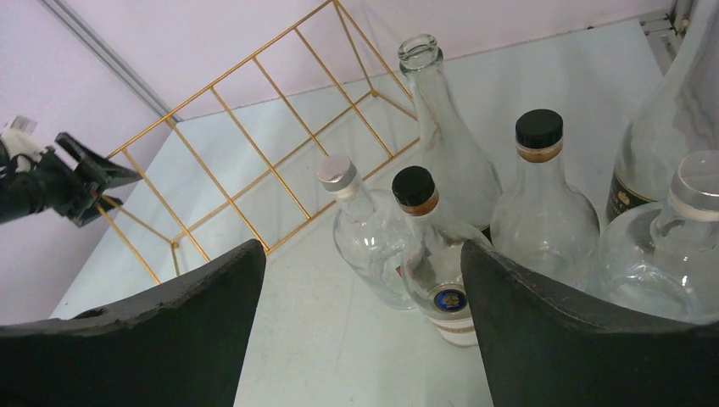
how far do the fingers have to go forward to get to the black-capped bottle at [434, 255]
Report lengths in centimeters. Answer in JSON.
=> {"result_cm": 7.2}
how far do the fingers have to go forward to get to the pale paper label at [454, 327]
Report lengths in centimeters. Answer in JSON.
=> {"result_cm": 4.8}
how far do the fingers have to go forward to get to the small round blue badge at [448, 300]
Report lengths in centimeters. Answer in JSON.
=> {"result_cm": 5.1}
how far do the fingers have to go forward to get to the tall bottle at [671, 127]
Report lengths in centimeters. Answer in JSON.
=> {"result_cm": 13.6}
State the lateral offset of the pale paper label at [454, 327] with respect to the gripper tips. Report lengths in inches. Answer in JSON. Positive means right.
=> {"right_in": 3.5}
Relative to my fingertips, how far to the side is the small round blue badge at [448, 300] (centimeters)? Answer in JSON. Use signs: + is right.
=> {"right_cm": 7.3}
